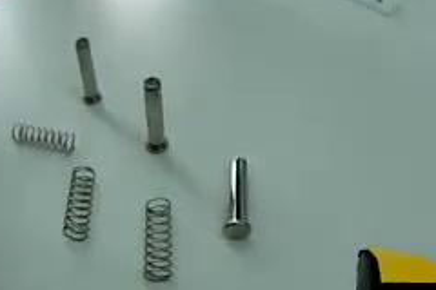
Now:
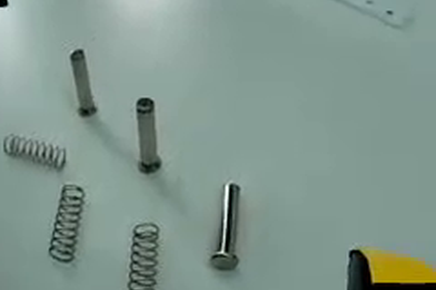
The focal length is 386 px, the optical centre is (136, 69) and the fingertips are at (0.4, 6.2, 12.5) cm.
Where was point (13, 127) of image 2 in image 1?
[20, 116]
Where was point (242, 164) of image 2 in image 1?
[244, 145]
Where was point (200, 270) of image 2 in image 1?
[213, 242]
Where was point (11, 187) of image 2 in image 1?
[20, 172]
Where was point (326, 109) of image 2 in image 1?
[323, 92]
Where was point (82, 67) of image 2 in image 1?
[87, 56]
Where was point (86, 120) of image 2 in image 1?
[91, 108]
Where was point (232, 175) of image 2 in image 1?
[237, 152]
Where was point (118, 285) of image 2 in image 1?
[134, 259]
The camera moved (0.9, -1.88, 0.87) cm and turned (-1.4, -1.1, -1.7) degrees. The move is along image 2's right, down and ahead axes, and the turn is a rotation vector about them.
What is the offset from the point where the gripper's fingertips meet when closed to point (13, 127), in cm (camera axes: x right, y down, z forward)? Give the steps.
Same point in image 1: (20, 116)
Lens distortion: small
Corrected for the turn = (20, 116) rotated by (1.4, 1.1, 1.7) degrees = (27, 103)
Disparity in y = 103 − 127 = -24 px
Pixels from centre = 103 − 69 = 34 px
Depth = (focal length × move down − pixels from centre × move ahead) / disparity = (386 × (-1.88) − 34 × 0.87) / (-24) = (-725.68 − 29.58) / (-24) = -755.26 / (-24) = 31.5 cm
Right of the camera ≈ -10.5 cm
Down from the camera ≈ 5.0 cm
Offset = (right, down, depth) − fingertips = (-10.5, 5.0, 31.5) − (0.4, 6.2, 12.5) = (-10.9, -1.2, 19.0) cm
Would closing now pinch that exact spot? no
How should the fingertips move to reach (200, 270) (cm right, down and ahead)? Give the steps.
Same point in image 1: (213, 242)
Lens distortion: too large to triangulate
Estimated depth ≈ 20.1 cm
Right of the camera ≈ 3.7 cm
Down from the camera ≈ 11.8 cm
Offset = (right, down, depth) − fingertips = (3.7, 11.8, 20.1) − (0.4, 6.2, 12.5) = (3.3, 5.6, 7.6) cm
Would closing now pinch that exact spot? no
